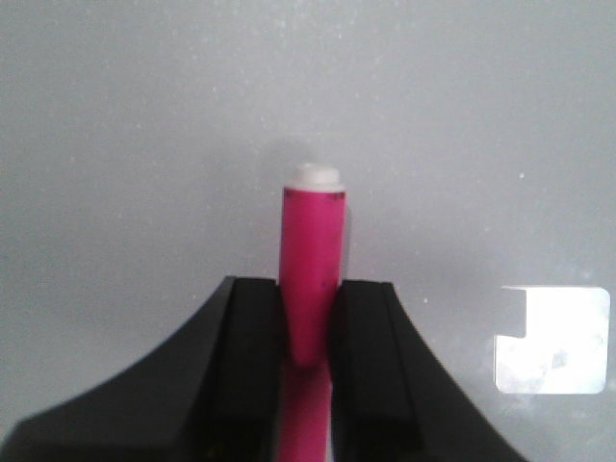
Question: Measured from the camera, is the spot at pixel x=298, y=274 farther than the spot at pixel x=353, y=269?
Answer: no

Question: I'd like to know the distance between the spot at pixel x=193, y=217 and the spot at pixel x=298, y=274. [metres]
Answer: 0.04 m

Question: So how far away from us is the spot at pixel x=71, y=303 in this picture (metres)?
Answer: 0.14 m

Question: What depth does the camera see the spot at pixel x=218, y=269 at (metres)?
Answer: 0.13 m

Question: Distance of the spot at pixel x=396, y=139 from the lens (metres)?
Answer: 0.12 m

